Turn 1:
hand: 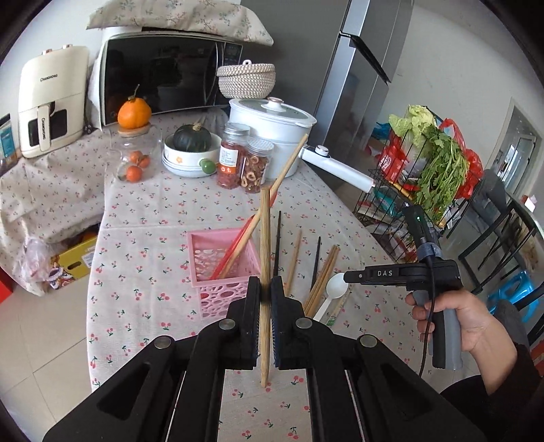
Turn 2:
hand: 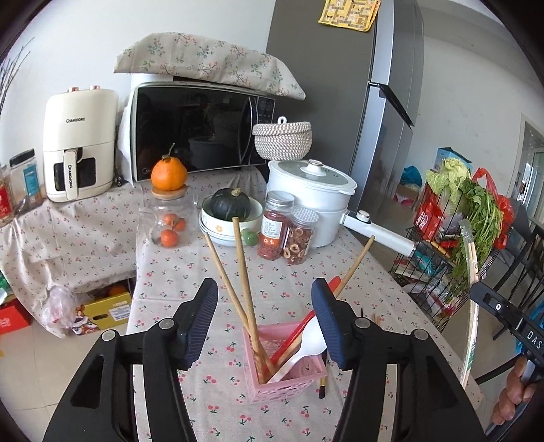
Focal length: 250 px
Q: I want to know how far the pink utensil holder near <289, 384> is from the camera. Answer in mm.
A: 161 millimetres
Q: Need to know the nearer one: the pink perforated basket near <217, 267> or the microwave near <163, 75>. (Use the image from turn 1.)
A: The pink perforated basket
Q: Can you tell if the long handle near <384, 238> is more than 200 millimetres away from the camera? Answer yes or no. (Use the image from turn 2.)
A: Yes
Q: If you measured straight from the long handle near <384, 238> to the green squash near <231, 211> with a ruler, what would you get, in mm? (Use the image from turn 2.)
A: 377 millimetres
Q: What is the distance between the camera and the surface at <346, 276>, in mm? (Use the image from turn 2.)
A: 198 millimetres
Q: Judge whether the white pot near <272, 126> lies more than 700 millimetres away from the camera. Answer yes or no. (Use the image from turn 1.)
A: No
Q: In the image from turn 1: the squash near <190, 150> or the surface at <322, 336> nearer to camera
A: The surface at <322, 336>
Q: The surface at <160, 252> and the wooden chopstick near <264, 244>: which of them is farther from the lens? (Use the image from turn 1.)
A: The surface at <160, 252>
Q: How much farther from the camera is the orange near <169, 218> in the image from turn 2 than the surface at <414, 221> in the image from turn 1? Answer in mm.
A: 217 millimetres
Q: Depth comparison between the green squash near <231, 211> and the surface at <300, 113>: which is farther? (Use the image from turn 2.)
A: The surface at <300, 113>
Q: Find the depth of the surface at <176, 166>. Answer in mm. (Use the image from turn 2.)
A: 396 millimetres
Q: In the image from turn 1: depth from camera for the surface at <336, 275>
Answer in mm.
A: 350 millimetres
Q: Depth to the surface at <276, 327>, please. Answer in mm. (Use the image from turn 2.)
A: 221 millimetres
